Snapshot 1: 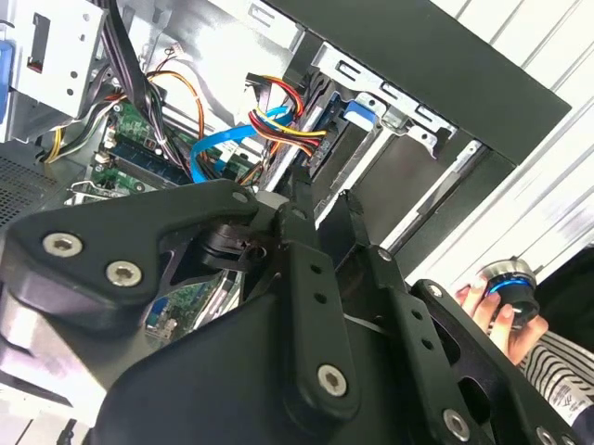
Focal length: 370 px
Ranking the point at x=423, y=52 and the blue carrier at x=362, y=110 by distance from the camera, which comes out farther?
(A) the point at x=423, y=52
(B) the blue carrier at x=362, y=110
B
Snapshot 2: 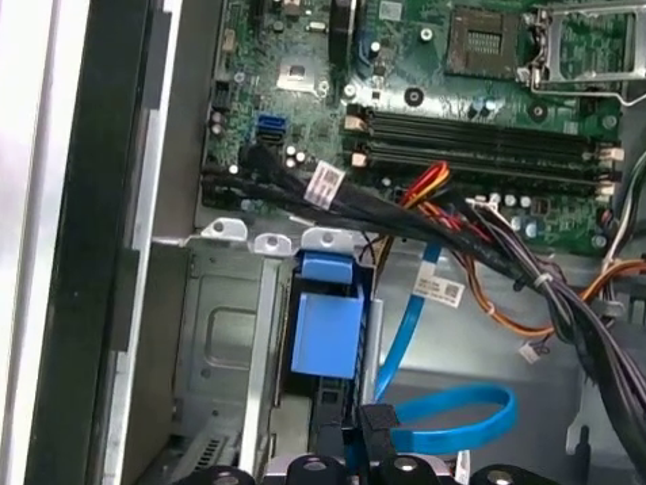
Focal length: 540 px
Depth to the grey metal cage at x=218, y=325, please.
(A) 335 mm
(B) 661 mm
A
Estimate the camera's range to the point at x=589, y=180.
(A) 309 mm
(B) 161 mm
A
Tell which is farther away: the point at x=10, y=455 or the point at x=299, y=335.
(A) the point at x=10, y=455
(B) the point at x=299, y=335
A
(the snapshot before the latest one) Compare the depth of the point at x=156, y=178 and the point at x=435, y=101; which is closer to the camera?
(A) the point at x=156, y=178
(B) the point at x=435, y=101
B
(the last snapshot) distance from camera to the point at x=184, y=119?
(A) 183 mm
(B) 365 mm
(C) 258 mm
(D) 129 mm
C
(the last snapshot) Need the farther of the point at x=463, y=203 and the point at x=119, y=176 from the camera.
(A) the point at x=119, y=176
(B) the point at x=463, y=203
B
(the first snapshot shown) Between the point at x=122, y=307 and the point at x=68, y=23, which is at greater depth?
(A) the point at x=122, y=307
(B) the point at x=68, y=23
B
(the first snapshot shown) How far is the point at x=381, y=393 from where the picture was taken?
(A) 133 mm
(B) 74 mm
B
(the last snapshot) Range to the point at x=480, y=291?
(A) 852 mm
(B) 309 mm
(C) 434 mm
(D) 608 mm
B
